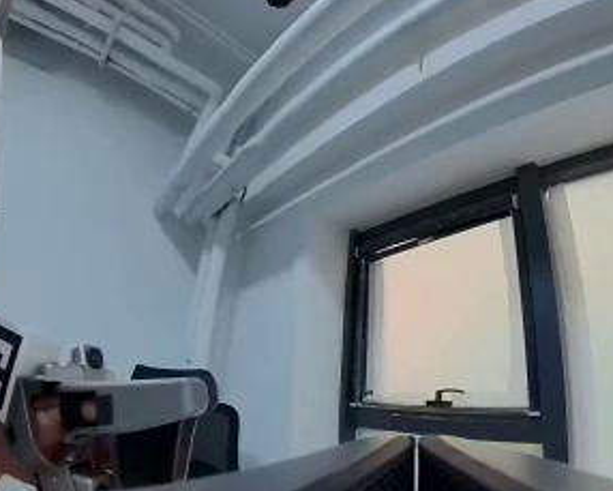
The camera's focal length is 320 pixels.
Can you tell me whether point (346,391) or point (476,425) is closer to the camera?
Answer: Point (476,425)
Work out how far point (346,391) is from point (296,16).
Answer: 2.38 meters
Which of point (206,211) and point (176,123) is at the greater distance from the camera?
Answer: Point (176,123)
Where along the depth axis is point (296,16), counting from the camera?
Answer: 2.09 meters
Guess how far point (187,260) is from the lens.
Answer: 2.30 meters
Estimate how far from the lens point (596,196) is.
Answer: 0.78 meters
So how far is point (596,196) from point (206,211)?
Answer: 2.01 meters
